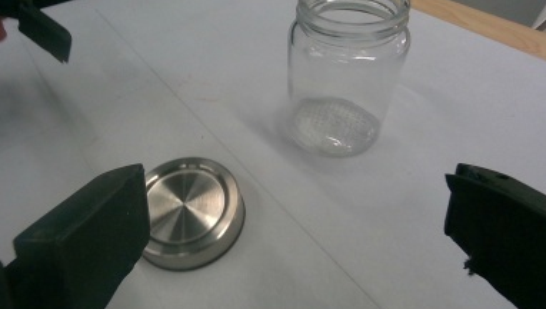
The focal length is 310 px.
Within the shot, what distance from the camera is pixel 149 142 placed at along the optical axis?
25.0cm

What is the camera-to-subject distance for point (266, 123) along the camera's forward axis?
260 mm

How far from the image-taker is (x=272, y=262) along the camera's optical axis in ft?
0.604

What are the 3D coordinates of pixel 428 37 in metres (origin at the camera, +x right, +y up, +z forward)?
(0.169, 0.127, 0.341)

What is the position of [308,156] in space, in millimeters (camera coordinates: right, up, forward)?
(26, -2, 236)

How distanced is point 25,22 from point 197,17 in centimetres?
19.7

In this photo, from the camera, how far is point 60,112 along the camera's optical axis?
0.277m

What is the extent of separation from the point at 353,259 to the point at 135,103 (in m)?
0.228

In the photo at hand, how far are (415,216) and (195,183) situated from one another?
14.4 cm

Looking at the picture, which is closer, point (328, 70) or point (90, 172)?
point (328, 70)

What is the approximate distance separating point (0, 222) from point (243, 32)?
0.284m

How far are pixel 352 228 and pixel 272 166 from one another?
0.235 ft

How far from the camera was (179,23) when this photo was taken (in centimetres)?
37.3

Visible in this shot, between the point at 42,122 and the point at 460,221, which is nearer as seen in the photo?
the point at 460,221

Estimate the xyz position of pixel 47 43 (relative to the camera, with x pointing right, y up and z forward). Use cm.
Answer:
(-16.9, 8.3, 22.9)

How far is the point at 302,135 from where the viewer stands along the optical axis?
241 millimetres

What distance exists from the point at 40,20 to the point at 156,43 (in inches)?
5.26

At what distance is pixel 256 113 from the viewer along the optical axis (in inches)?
10.54

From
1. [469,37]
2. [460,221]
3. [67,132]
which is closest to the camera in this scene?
[460,221]

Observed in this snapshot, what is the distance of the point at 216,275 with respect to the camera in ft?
0.590

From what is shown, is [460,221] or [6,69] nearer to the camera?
[460,221]

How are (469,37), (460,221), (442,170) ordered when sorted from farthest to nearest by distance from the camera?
(469,37)
(442,170)
(460,221)

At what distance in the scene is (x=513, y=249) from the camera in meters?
0.072
